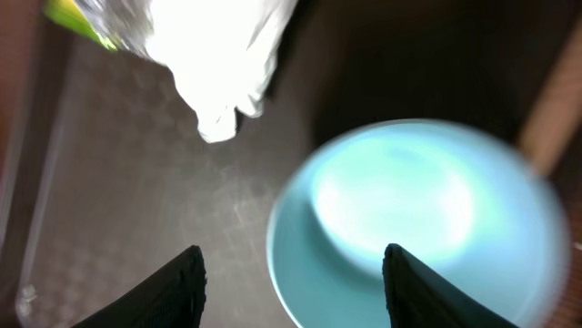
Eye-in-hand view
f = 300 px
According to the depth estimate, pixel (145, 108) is 17.3 centimetres from the camera.
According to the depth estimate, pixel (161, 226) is 18.8 centimetres from the camera.
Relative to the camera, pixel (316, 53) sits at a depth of 15.6 centimetres.
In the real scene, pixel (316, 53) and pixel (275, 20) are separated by 4.3 centimetres, point to point.
